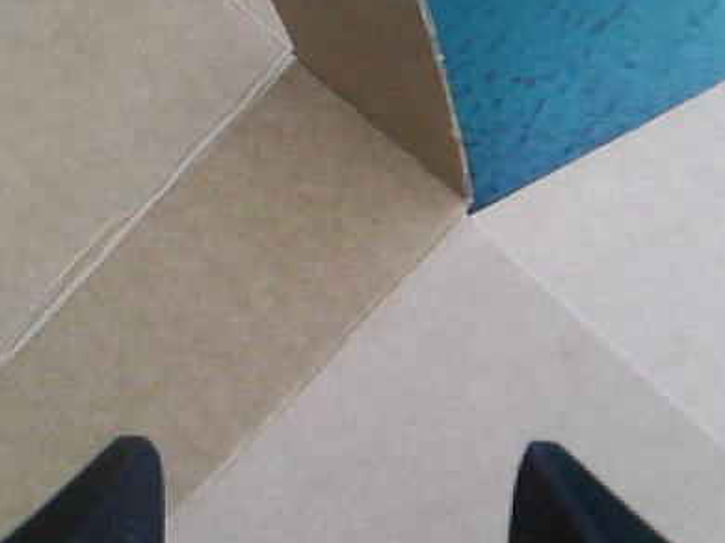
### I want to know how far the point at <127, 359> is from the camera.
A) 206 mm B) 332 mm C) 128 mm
B

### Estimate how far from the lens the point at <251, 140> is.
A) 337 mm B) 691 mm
A

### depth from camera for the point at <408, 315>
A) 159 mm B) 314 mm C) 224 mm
B

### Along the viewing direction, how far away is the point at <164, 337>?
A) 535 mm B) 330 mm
B

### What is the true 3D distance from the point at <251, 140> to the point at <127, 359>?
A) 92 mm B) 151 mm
A

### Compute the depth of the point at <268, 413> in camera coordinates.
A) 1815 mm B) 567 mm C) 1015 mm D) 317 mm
D

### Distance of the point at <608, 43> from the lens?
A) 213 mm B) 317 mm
B

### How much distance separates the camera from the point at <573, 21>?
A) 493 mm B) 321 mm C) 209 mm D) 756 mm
B

